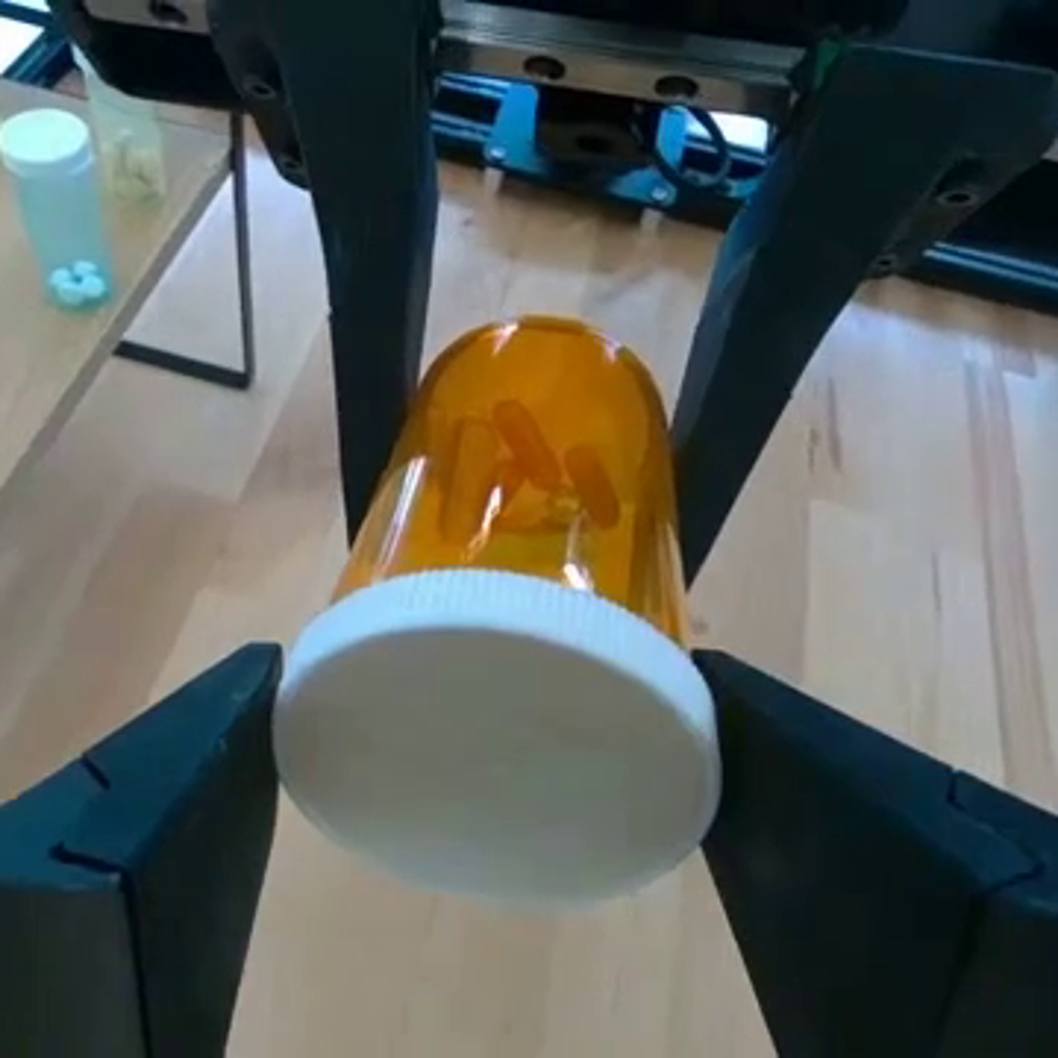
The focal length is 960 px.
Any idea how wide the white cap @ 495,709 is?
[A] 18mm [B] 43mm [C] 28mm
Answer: B
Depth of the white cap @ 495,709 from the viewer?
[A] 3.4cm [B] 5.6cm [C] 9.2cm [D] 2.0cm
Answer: C
